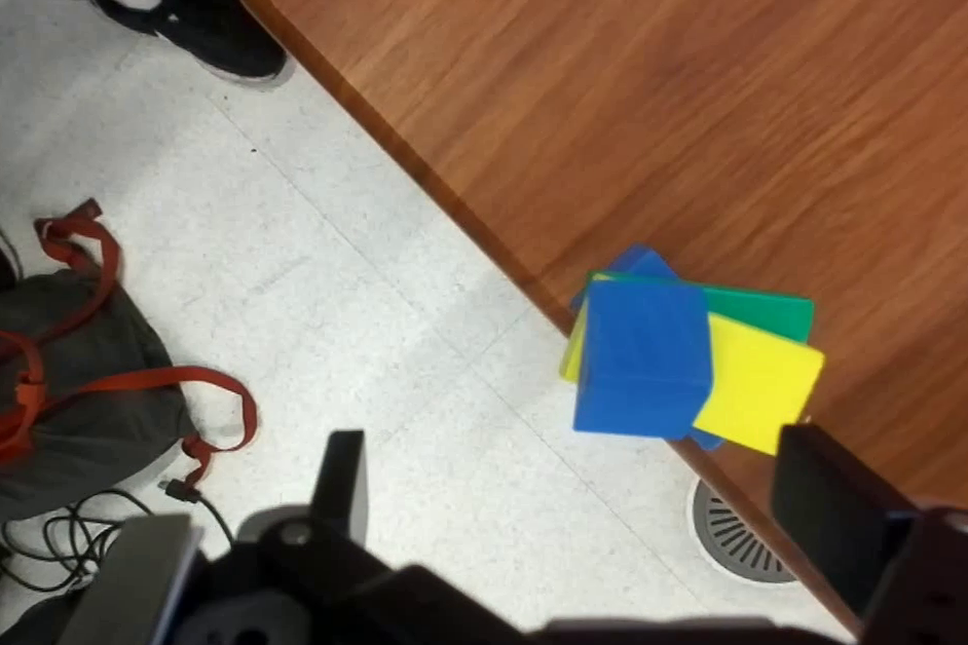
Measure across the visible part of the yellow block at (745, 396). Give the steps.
Real size ≈ 2.8 cm
Edges: (730, 440), (768, 333)
Size in the image = sqrt((768 - 730)^2 + (440 - 333)^2) = 114 px
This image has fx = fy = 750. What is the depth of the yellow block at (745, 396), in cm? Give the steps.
Distance = focal length * real size / size in the image = 750 * 2.8 / 114 = 18.4 cm
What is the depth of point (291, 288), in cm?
104.4
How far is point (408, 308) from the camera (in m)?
1.039
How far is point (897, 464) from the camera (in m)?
0.266
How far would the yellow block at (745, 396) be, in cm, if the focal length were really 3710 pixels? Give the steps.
Distance = focal length * real size / size in the image = 3710 * 2.8 / 114 = 91.1 cm
